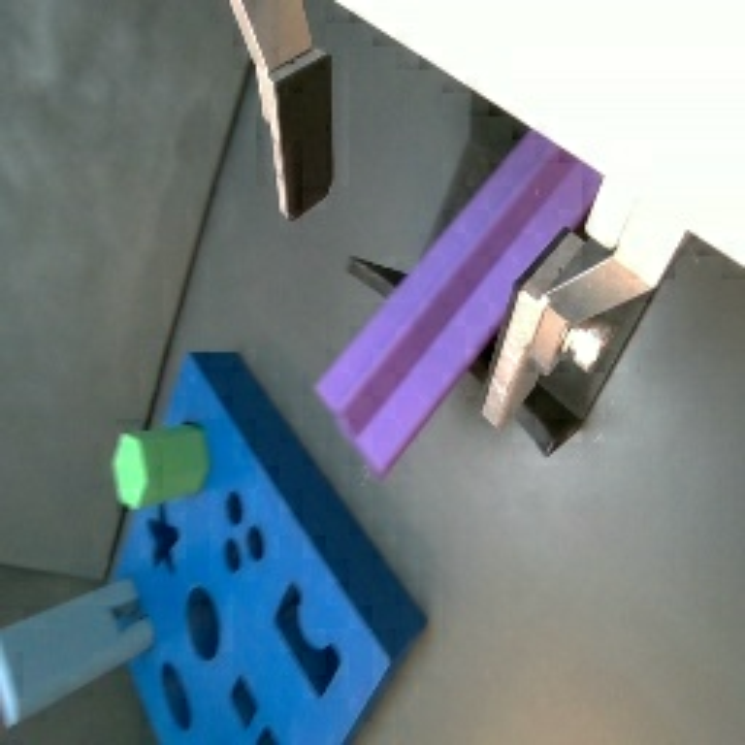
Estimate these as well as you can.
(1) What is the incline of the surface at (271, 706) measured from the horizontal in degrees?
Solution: 0
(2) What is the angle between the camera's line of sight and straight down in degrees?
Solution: 33
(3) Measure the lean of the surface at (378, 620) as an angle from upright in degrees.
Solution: 0
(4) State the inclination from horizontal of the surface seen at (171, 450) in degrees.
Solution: 90
